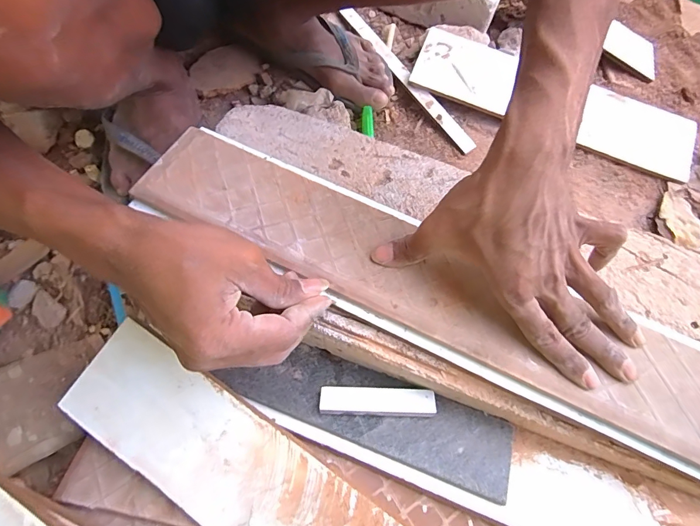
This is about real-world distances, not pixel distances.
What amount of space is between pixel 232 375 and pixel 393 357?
137 mm

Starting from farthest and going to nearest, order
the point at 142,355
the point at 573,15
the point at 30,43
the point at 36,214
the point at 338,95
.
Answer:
1. the point at 338,95
2. the point at 142,355
3. the point at 36,214
4. the point at 573,15
5. the point at 30,43

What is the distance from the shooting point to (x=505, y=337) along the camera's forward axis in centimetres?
28.4

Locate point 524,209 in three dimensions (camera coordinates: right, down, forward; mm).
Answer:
(103, -32, 226)

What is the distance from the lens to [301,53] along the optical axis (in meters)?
0.482

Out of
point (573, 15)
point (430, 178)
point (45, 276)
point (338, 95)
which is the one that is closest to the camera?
point (573, 15)

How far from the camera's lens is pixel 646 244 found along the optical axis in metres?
0.337

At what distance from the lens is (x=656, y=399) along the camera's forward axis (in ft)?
0.875

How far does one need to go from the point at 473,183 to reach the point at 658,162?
431 millimetres

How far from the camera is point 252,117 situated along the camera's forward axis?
1.274 ft

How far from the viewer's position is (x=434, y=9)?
0.557 metres

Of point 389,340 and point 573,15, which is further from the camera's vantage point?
point 389,340

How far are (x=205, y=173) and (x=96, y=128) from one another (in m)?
0.252

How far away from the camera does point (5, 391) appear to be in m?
0.369

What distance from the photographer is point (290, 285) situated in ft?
0.894

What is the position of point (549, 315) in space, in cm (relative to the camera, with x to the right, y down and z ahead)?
(13.7, 3.5, 26.6)

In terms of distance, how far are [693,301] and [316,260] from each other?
31.3 centimetres

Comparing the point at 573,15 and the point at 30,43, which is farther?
the point at 573,15

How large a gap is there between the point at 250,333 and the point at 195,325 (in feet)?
0.094

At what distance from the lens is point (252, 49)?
1.794 ft

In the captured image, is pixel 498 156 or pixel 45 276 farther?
pixel 45 276

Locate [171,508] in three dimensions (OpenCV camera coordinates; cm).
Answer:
(-12.5, 17.2, 30.6)

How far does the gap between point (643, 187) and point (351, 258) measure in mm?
425
